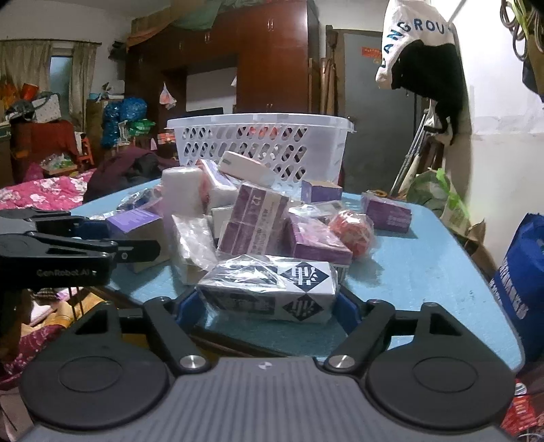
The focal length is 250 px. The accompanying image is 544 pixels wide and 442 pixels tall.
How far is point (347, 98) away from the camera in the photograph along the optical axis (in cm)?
231.3

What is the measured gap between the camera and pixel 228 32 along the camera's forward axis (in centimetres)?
214.6

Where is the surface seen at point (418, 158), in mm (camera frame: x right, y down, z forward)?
(1029, -475, 1492)

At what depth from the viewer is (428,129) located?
1119mm

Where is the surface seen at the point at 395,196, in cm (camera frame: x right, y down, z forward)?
(92.3, -22.2, 168.9)

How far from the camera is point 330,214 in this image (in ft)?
0.80

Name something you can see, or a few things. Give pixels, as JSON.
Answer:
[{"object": "oblong film-wrapped pack", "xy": [272, 292]}]

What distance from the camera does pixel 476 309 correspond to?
14.4cm

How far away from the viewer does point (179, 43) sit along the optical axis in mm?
2362

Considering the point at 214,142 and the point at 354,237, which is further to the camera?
the point at 214,142

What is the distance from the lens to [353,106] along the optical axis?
232.6 centimetres

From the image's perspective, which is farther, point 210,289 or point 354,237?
point 354,237

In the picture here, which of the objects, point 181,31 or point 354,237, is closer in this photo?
point 354,237

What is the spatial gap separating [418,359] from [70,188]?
1756mm

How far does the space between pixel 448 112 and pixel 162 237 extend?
53.42 inches

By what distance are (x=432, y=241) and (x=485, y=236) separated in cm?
75.3

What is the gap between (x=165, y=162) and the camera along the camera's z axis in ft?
4.22

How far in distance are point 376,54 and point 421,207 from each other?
2.53 m
